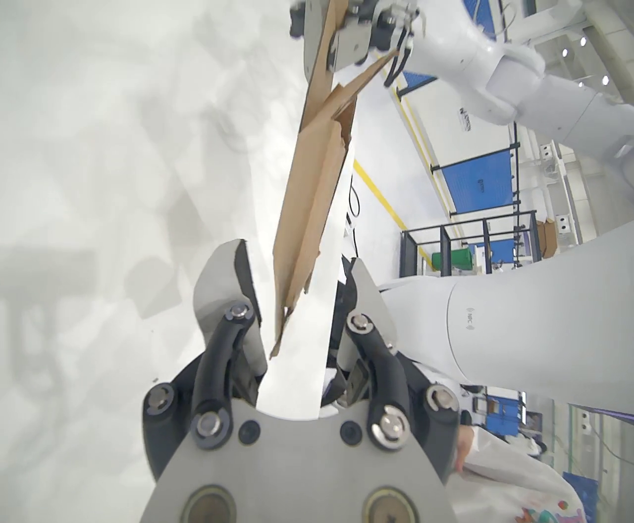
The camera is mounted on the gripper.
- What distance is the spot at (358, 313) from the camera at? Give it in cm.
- 9.6 cm.
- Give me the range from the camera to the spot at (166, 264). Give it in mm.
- Estimated at 217 mm.
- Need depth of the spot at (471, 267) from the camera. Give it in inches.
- It's roughly 107.7 in from the lens.
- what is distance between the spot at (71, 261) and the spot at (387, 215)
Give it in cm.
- Around 232.8 cm.
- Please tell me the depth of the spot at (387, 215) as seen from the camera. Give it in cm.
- The spot at (387, 215) sits about 223.1 cm away.
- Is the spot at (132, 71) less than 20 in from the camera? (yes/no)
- Yes.
